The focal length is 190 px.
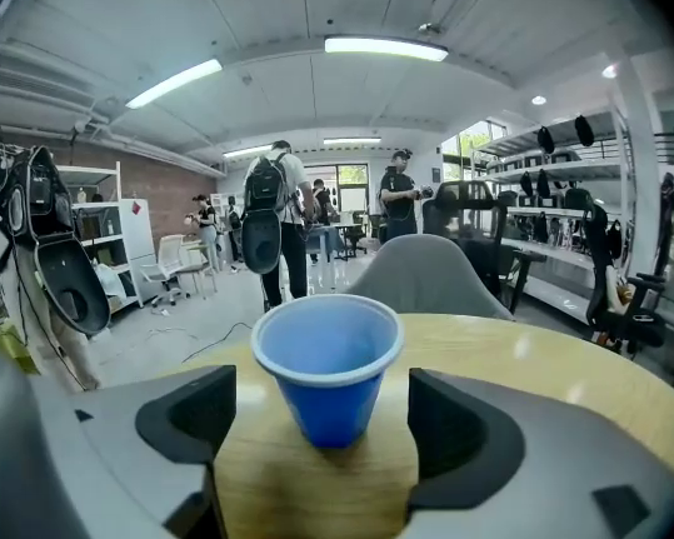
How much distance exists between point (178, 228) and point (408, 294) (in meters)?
5.12

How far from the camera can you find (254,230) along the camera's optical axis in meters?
1.29

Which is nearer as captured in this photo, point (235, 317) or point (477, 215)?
point (477, 215)

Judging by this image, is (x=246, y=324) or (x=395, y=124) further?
(x=395, y=124)

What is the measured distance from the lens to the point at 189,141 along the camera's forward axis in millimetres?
3009

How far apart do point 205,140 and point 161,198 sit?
1578 millimetres

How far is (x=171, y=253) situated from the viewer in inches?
83.58

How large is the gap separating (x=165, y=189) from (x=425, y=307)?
5206 mm

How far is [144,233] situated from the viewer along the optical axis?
2100mm

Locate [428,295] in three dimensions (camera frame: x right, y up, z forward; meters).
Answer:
(0.297, -0.083, 0.592)

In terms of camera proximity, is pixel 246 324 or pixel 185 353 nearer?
pixel 185 353

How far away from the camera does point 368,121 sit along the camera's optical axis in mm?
3306

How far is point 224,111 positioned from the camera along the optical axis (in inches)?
95.18

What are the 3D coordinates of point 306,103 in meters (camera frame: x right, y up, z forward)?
(-0.441, 2.826, 2.638)

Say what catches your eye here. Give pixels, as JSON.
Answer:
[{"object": "blue cup", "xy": [328, 357]}]

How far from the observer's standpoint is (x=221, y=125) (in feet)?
9.21

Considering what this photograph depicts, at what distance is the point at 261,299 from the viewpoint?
2331mm

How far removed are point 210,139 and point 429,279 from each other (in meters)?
4.84
